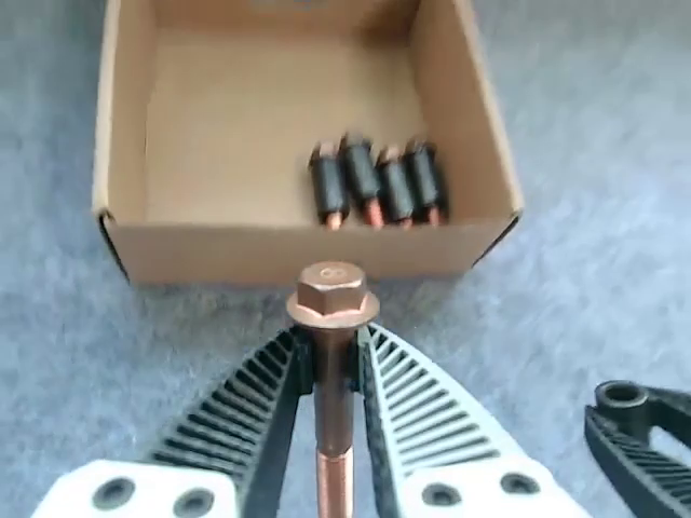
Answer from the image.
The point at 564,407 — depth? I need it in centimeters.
24.6 cm.
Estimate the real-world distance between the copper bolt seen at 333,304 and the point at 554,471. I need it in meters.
0.186 m.
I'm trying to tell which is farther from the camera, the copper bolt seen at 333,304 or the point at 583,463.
The point at 583,463.
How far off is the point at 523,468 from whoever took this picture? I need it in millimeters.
75 mm.
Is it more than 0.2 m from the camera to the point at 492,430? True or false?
False.
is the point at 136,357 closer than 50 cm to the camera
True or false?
True.
